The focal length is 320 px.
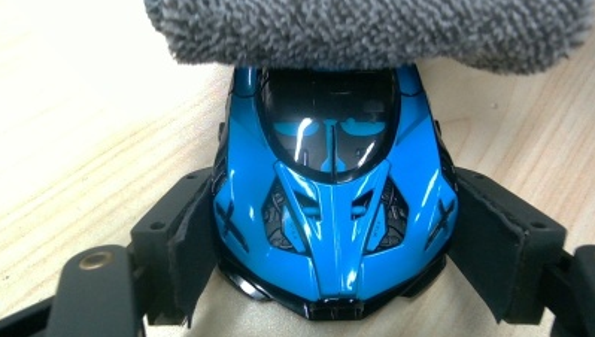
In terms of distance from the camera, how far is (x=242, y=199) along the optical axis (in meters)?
0.08

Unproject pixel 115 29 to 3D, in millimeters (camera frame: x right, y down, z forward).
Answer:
(-88, -68, 156)

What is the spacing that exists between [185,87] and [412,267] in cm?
11.3

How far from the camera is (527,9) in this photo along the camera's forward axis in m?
0.07

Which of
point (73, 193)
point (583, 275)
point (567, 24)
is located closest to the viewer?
point (583, 275)

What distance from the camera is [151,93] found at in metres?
0.14

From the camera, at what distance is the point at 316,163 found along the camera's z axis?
0.267 feet

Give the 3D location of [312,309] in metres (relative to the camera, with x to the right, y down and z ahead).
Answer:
(0.004, 0.036, 0.082)

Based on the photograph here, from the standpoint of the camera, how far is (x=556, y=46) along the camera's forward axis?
0.251 feet

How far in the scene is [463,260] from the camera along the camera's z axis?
8.1cm

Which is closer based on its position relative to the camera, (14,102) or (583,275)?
(583,275)

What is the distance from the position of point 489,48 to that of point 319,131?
1.80 inches

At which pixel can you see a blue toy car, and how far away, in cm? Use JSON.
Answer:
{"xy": [334, 212], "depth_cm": 7.6}

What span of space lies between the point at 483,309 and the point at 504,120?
0.249 ft

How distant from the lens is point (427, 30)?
0.244 ft

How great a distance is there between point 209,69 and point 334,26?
8.3cm

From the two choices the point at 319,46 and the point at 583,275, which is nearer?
the point at 583,275

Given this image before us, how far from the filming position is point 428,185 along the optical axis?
7.7 cm
